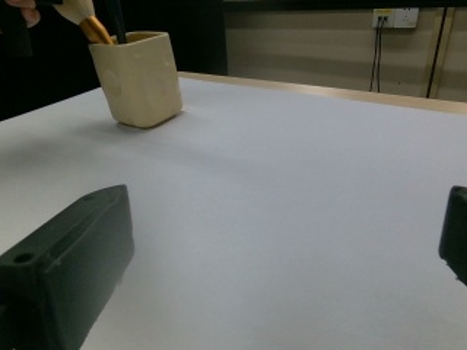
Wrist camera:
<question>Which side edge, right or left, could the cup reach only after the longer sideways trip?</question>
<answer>right</answer>
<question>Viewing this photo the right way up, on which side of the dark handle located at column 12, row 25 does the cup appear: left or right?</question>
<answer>right</answer>
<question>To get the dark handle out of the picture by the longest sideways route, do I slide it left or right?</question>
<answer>right</answer>
